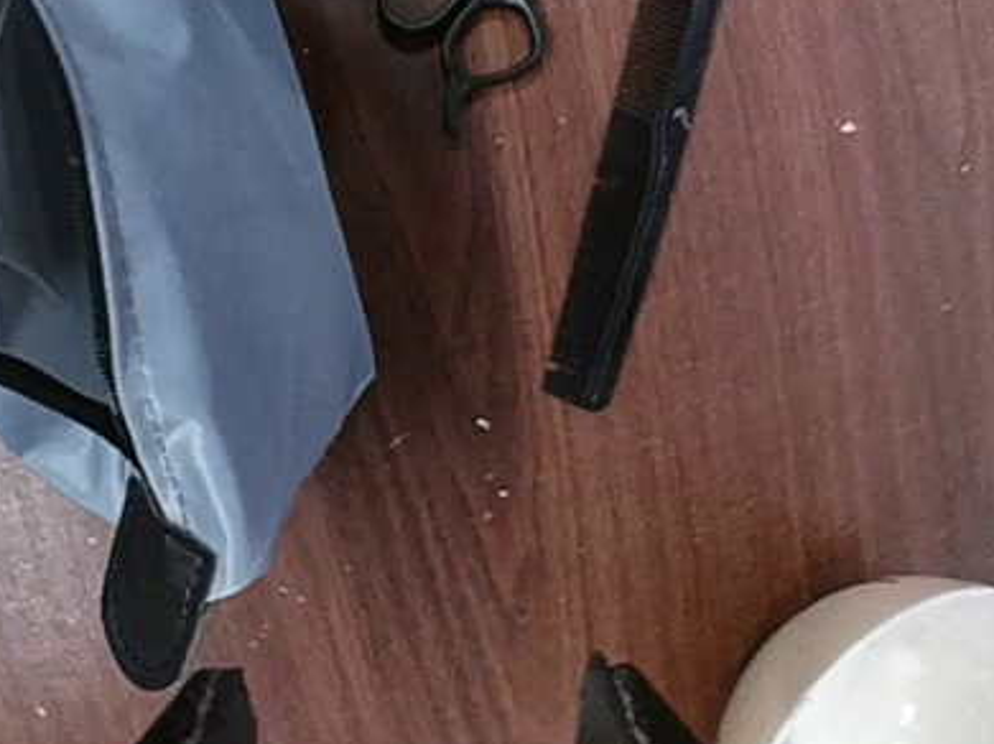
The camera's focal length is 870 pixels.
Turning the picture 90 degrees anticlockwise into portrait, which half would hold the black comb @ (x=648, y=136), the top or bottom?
top
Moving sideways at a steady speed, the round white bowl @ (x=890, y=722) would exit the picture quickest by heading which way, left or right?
right
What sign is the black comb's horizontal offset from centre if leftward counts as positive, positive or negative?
negative
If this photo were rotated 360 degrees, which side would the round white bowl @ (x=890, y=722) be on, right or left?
right
